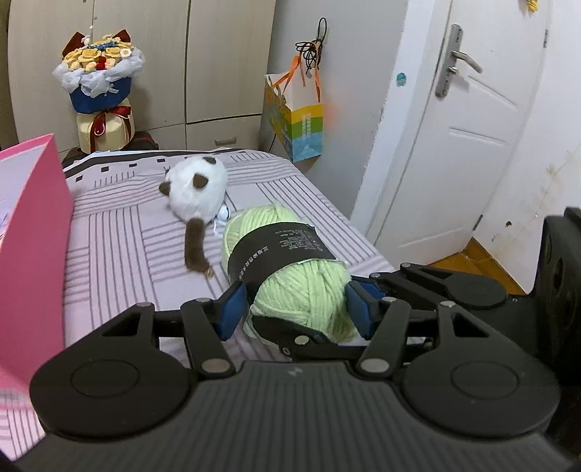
> Measure how much further back the spot at (233, 48) is relative to the spot at (321, 268).
A. 248.4 cm
B. 39.2 cm
C. 134.2 cm
D. 72.5 cm
D
> From the camera's point of view, which is nearer: the spot at (353, 150) or the spot at (131, 337)?
A. the spot at (353, 150)
B. the spot at (131, 337)
B
> I want to know how far the spot at (233, 48) is from the spot at (353, 150).
A. 26.4 cm
B. 99.6 cm
C. 41.0 cm
D. 63.9 cm
D
> distance from camera to the spot at (333, 296)?
A. 44.4 cm
B. 14.1 cm
C. 78.7 cm
D. 25.0 cm
B
